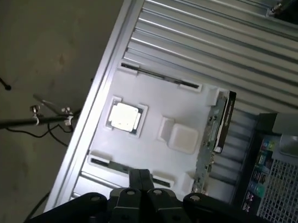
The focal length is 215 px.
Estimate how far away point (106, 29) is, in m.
1.295
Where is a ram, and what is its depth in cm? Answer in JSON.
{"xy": [211, 137], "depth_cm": 31.3}
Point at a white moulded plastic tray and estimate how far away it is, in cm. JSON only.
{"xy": [167, 98], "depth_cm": 37.6}
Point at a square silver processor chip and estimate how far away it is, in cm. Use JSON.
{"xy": [124, 116], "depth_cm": 36.4}
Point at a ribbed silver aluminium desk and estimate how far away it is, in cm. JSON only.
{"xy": [211, 22], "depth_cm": 39.2}
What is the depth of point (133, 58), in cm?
39.5
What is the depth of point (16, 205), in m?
1.225
